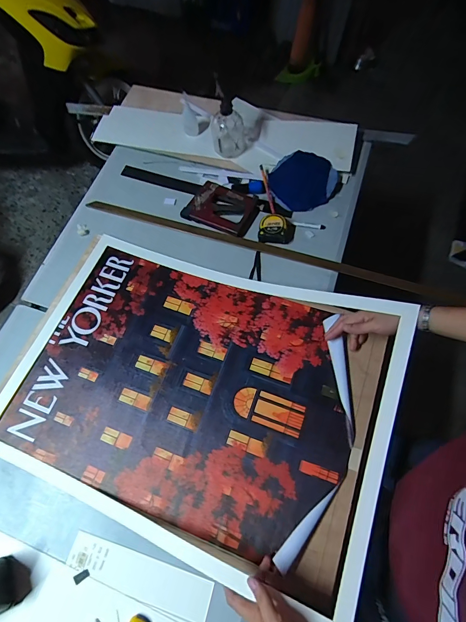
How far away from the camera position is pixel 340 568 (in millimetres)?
570

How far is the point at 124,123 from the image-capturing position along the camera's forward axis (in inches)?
40.35

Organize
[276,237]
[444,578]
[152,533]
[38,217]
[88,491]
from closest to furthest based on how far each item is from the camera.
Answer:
[444,578], [152,533], [88,491], [276,237], [38,217]

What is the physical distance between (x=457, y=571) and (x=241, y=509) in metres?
0.368

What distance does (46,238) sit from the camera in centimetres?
169.6

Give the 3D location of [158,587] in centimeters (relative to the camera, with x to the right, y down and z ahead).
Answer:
(-12.8, 47.3, 56.9)

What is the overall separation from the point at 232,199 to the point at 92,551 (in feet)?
2.670

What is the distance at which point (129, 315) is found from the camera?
76.9 centimetres

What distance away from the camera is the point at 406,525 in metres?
0.494

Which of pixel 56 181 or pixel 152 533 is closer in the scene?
pixel 152 533

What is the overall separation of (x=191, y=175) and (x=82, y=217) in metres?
0.310

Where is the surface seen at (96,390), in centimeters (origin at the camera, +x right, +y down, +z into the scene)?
(-28.4, 16.5, 70.0)

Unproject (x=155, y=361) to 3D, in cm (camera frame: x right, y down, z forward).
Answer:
(-16.7, 10.8, 72.1)

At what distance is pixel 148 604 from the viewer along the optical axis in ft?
1.834

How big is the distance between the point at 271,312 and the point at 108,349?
368mm

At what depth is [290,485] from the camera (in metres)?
0.618

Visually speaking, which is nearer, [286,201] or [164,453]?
[164,453]

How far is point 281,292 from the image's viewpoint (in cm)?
72.9

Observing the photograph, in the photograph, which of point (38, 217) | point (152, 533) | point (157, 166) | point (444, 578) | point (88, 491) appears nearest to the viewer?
point (444, 578)

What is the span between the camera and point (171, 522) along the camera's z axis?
1.965 ft

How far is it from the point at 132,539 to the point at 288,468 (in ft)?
1.014

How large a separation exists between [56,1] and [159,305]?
1400 millimetres

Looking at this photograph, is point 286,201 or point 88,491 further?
point 286,201
